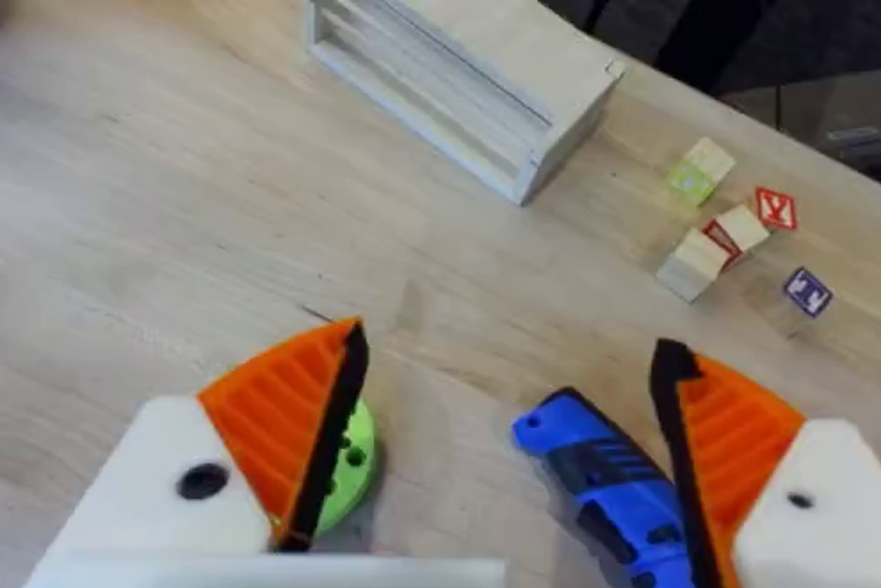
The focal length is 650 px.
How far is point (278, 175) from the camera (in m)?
0.395
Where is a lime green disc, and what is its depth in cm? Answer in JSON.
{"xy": [355, 465], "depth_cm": 32.3}
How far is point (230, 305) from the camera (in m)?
0.353
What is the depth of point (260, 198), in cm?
38.6
